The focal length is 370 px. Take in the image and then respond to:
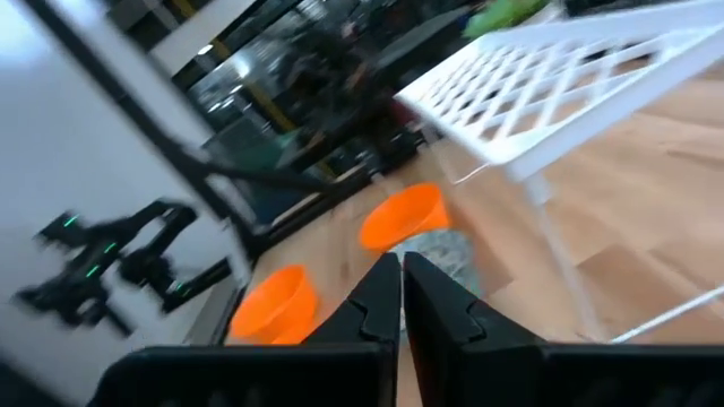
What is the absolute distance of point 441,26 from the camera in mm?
1163

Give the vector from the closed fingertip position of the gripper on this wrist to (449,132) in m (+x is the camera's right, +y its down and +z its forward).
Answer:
(0.048, -0.070, 0.151)

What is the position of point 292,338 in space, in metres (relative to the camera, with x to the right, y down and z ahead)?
(-0.091, 0.162, 0.442)

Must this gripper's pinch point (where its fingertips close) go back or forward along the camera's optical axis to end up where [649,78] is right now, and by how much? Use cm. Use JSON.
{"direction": "forward", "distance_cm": 6.1}

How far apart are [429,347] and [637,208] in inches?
12.59

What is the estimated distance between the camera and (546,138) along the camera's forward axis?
17.9cm

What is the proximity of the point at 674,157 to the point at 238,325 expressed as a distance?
1.708ft

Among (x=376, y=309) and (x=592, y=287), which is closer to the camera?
(x=376, y=309)

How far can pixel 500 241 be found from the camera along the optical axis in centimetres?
37.8

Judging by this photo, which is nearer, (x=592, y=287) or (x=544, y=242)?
(x=592, y=287)

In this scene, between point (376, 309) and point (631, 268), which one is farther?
point (631, 268)

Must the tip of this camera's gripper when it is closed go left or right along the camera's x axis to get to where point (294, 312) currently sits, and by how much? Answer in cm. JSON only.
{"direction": "left", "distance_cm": 9.9}

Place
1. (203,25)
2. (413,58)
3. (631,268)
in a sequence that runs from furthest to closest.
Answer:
(203,25), (413,58), (631,268)

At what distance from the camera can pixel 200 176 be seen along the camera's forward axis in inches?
29.85

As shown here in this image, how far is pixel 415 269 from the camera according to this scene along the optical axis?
9.1 centimetres

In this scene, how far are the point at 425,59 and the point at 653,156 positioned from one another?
0.94 m

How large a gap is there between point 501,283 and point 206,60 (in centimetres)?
241.4

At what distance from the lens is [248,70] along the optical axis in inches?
91.03

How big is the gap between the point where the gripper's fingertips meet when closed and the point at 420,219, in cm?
39.5

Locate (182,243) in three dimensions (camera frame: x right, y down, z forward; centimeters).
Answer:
(-48.2, 10.1, 94.9)

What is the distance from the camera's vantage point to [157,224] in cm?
87.5

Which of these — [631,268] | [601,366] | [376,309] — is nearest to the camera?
[601,366]

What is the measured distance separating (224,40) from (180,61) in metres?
0.29

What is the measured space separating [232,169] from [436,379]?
77.1 cm

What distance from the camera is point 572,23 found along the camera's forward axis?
28.5 cm

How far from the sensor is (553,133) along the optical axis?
178 millimetres

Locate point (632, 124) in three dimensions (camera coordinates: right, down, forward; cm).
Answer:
(29.5, -8.9, 40.4)
